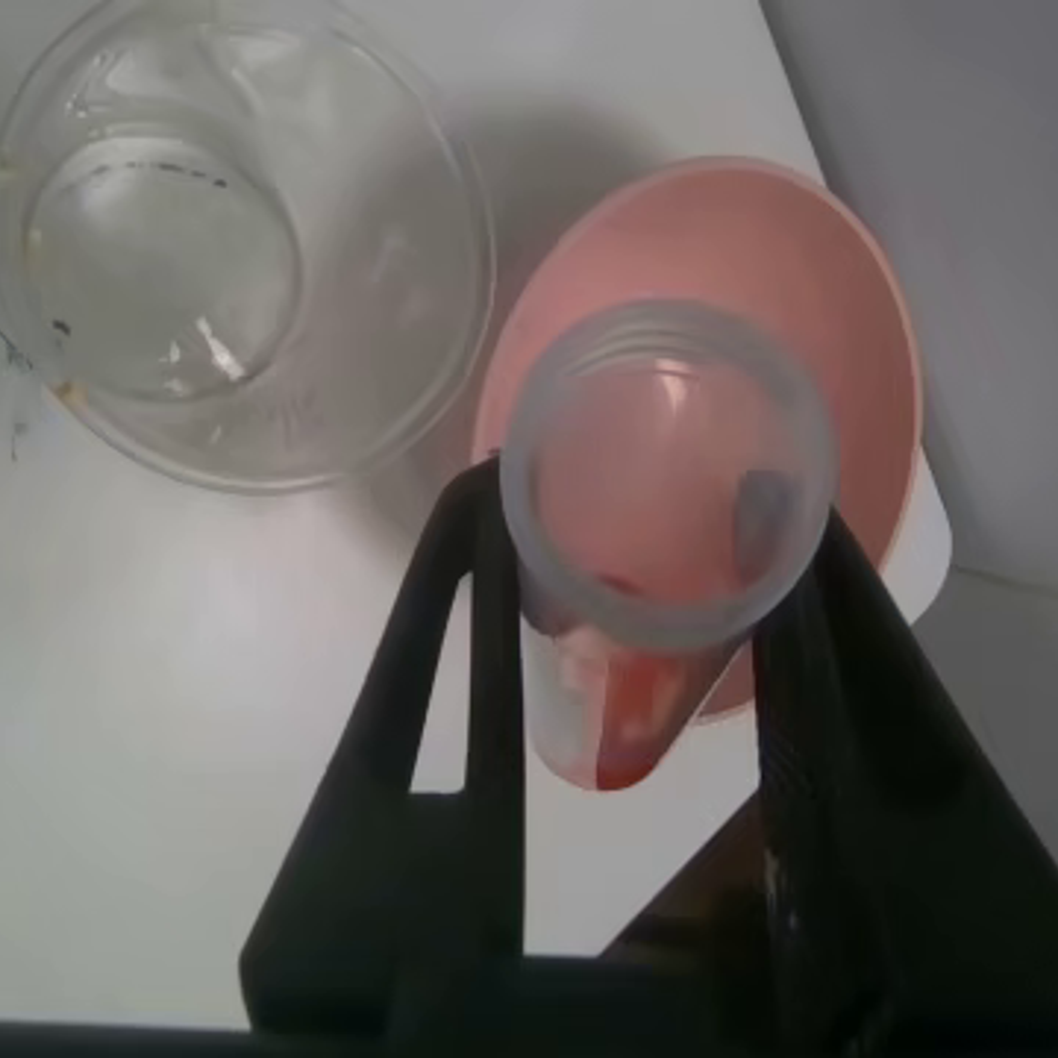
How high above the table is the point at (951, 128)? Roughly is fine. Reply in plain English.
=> Relative to the table, the height of the point at (951, 128) is 55 millimetres.
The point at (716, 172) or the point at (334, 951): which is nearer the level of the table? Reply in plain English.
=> Of the point at (716, 172) and the point at (334, 951), the point at (716, 172) is lower.
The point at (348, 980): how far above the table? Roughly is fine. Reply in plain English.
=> The point at (348, 980) is 208 millimetres above the table.
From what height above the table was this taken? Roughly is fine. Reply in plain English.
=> The camera is 265 millimetres above the table.
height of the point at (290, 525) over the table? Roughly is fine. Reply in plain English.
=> Relative to the table, the height of the point at (290, 525) is 0 millimetres.
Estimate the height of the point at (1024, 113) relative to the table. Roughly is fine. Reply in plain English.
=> Measured up from the table, the point at (1024, 113) is at 80 millimetres.
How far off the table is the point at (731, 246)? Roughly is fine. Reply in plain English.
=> Relative to the table, the height of the point at (731, 246) is 49 millimetres.
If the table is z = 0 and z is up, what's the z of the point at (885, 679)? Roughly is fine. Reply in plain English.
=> Measured up from the table, the point at (885, 679) is at 210 millimetres.
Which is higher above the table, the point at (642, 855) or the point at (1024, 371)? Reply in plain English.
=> Of the point at (642, 855) and the point at (1024, 371), the point at (1024, 371) is higher.
